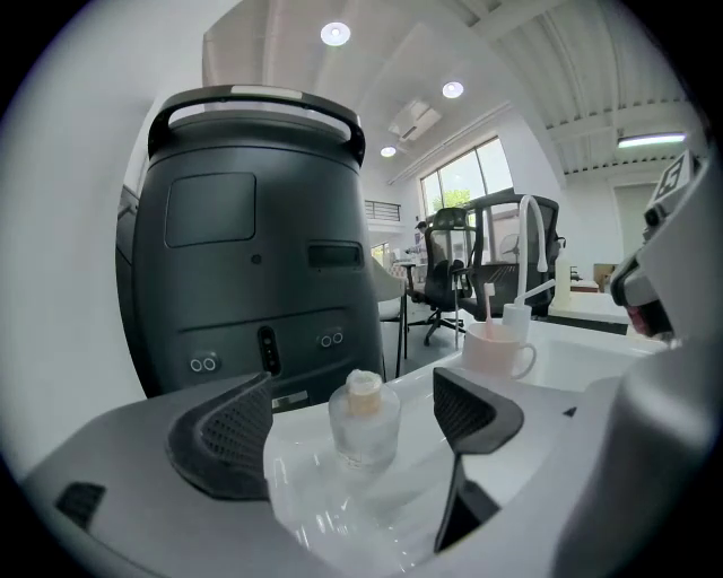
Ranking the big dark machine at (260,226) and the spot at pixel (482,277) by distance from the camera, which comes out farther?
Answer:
The spot at pixel (482,277) is the farther one.
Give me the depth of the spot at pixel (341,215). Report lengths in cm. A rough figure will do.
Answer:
Roughly 32cm from the viewpoint.
